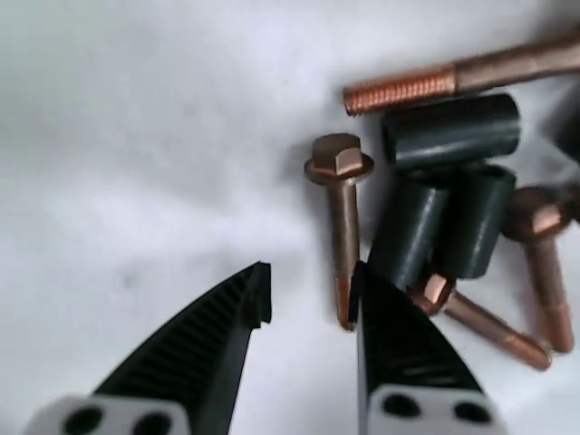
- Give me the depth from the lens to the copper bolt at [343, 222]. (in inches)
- I'd say 5.5 inches.
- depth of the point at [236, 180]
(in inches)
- 5.6 inches, roughly.
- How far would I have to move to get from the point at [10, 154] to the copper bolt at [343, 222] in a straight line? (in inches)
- ~4.5 inches
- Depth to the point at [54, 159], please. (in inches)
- Around 5.5 inches.
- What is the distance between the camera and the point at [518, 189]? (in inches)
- 5.4 inches from the camera.
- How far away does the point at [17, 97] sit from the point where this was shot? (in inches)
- That's 5.2 inches.
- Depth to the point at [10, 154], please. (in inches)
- It's about 5.5 inches away.
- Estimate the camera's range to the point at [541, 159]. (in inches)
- The depth is 5.5 inches.
